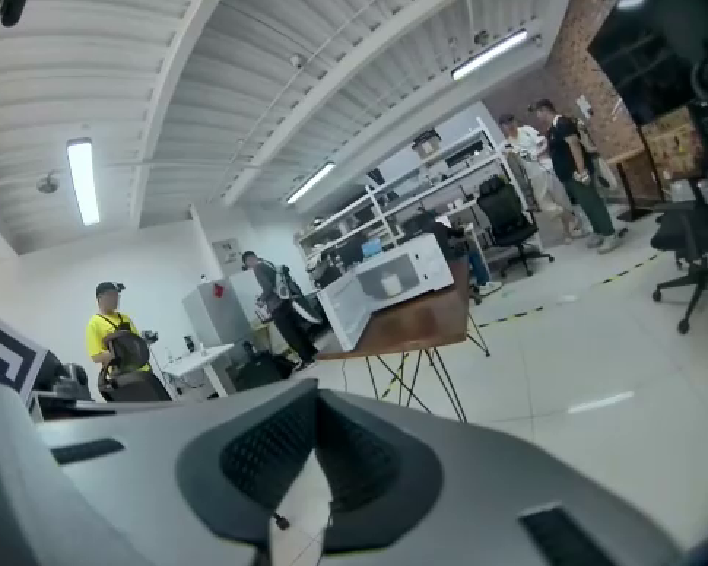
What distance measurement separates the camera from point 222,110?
1.526 metres

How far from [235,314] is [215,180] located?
194.8cm

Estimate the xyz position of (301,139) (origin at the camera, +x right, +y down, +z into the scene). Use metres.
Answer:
(-0.699, -2.061, 2.713)

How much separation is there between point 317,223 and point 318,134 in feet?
5.539

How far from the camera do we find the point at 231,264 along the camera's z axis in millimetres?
2927

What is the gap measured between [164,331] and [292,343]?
5.521ft

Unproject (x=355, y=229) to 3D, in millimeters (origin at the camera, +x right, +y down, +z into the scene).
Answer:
(37, -920, 3757)

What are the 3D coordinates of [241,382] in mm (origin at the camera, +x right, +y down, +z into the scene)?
(-1168, 1104, 2082)

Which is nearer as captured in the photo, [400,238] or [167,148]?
[167,148]

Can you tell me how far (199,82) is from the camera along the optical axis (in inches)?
43.21

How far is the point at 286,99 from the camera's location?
1.836 meters

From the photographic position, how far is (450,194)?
13.861 ft

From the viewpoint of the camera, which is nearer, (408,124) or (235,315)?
(235,315)

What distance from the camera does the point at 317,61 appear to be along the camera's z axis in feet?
4.981

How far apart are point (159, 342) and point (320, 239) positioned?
3.411m

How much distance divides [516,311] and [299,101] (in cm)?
302.0

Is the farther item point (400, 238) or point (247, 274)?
point (400, 238)

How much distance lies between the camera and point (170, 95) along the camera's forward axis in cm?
90.6

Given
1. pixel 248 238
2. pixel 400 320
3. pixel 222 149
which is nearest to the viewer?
pixel 400 320

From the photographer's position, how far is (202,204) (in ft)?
9.135

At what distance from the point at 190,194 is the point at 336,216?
243.5cm

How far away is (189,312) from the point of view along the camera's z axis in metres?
2.337

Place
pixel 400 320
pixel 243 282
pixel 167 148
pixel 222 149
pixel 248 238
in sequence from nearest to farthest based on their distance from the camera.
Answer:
1. pixel 400 320
2. pixel 167 148
3. pixel 222 149
4. pixel 243 282
5. pixel 248 238
